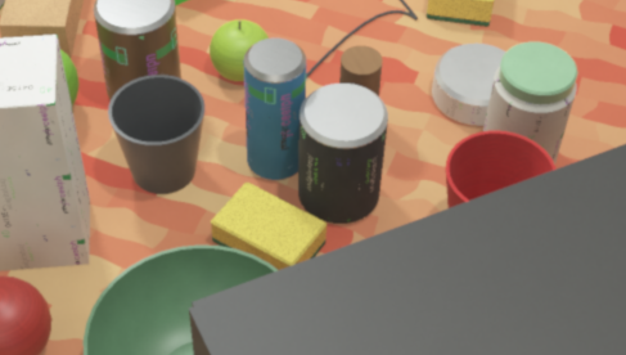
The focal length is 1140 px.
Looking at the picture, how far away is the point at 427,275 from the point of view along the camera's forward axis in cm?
65.4

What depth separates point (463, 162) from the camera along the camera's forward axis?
3.220 ft

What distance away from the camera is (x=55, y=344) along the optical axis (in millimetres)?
930

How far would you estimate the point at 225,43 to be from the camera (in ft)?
3.586

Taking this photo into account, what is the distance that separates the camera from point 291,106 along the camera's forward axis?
976 mm

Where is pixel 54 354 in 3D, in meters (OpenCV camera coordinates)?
(-0.211, 0.144, 0.923)

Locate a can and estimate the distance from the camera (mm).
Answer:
(341, 152), 940 mm

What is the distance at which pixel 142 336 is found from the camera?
36.18 inches

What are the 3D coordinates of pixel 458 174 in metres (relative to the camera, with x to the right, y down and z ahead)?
(0.125, -0.003, 0.984)

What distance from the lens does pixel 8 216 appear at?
36.27 inches

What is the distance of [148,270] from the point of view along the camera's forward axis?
3.002 ft
